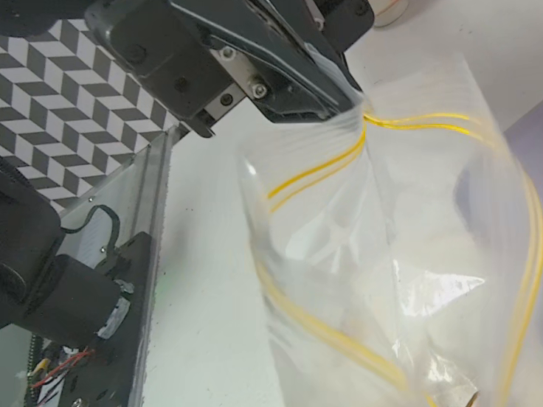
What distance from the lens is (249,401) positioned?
0.339m

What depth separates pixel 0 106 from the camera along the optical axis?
2.575 feet

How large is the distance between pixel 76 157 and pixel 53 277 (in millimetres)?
362

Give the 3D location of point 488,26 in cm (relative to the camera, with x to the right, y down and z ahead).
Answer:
(19.2, -15.0, 41.4)

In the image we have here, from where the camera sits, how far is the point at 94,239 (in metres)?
0.676

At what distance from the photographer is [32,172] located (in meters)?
0.841

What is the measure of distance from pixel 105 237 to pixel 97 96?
0.216 m

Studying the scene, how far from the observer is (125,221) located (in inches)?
25.61

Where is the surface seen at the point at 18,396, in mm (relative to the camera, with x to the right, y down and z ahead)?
(-218, 167, 563)

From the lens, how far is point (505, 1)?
0.420m

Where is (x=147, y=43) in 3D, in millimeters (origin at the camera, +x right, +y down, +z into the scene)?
(-43, -58, 220)

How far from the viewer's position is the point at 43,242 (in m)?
0.499

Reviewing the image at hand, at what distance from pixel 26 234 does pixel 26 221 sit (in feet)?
0.035

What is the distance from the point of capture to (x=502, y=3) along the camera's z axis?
16.54 inches

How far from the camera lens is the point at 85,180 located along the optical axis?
85.4 cm

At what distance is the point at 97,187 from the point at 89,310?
1.058ft

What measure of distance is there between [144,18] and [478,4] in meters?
0.354
